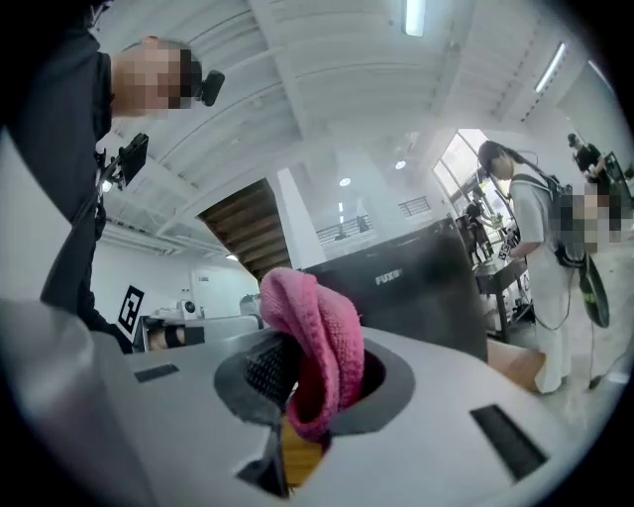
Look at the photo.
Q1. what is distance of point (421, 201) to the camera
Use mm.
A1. Approx. 6199 mm.

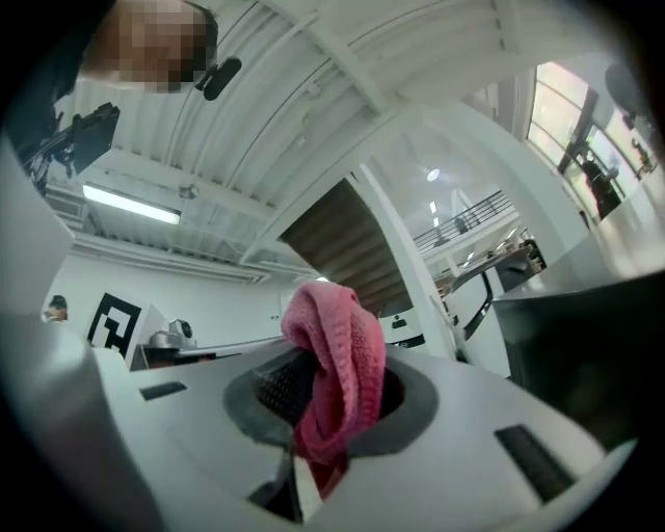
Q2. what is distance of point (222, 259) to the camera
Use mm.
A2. Approx. 2568 mm.

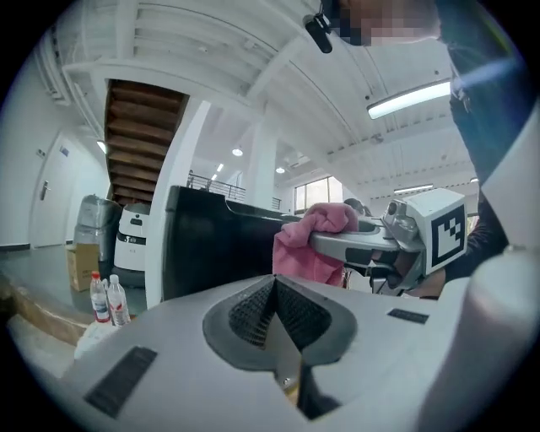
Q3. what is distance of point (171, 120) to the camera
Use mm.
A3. Approx. 1271 mm.

